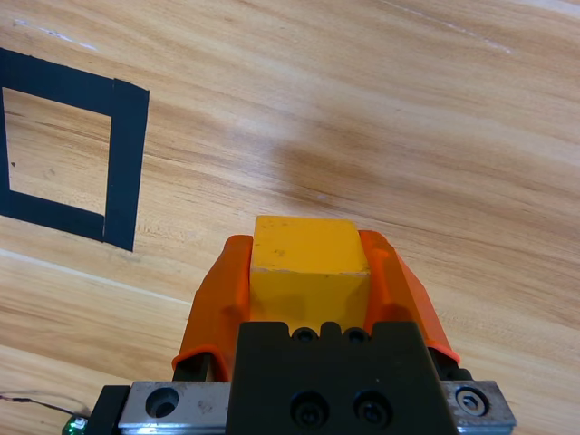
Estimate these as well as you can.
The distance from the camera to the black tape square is 0.191 meters.
